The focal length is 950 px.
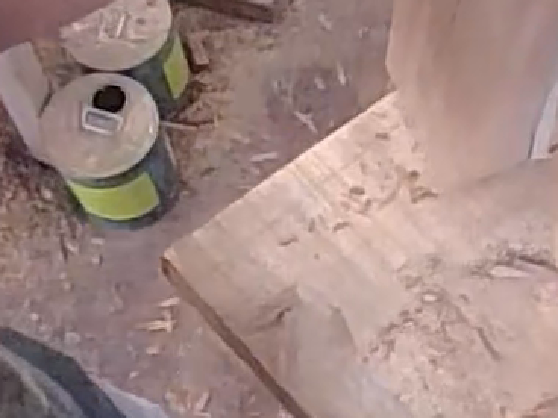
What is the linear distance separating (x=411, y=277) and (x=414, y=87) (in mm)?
118

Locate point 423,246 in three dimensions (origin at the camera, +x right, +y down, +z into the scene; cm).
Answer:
(9.0, 2.3, 58.7)

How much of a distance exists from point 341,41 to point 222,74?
0.201 metres

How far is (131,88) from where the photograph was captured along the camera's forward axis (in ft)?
4.395

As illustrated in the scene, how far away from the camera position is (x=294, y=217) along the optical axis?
599 mm

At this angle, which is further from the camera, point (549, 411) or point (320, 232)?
point (320, 232)

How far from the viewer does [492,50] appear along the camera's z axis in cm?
48.3

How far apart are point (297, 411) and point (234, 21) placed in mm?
1071

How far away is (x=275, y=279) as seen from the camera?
58.4 cm

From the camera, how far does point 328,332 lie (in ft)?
1.867

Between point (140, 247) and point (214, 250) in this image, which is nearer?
point (214, 250)

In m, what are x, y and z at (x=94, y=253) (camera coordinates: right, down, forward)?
(-0.277, 0.068, 1.455)

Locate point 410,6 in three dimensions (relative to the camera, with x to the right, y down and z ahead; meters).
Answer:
(0.074, -0.114, 0.533)

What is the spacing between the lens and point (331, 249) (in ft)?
1.941

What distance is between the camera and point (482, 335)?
56.0cm

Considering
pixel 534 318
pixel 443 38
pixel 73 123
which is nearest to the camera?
pixel 443 38

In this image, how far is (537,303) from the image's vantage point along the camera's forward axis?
0.565 meters

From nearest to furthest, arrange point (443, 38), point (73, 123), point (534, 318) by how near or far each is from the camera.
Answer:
point (443, 38)
point (534, 318)
point (73, 123)

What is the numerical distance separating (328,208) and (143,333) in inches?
33.56

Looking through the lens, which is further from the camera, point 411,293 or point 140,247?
point 140,247

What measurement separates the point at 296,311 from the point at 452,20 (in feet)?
0.651

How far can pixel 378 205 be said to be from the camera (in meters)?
0.601

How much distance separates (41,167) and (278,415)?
1.705ft
